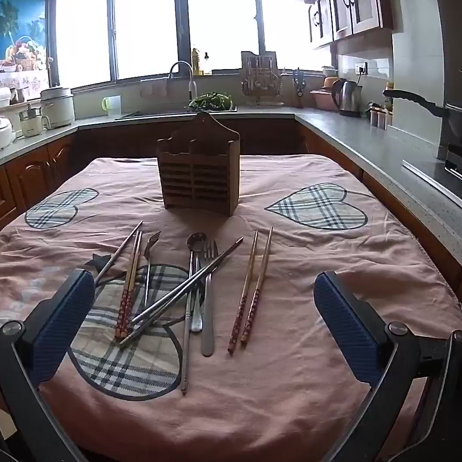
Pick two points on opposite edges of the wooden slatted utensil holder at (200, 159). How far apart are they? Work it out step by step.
Physical span ≈ 18.9 cm
Edges: (197, 208), (199, 113)
Apparent span = √((199 − 197)² + (208 − 113)²) = 95 px
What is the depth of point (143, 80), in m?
2.185
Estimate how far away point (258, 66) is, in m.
1.749
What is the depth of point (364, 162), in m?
0.617
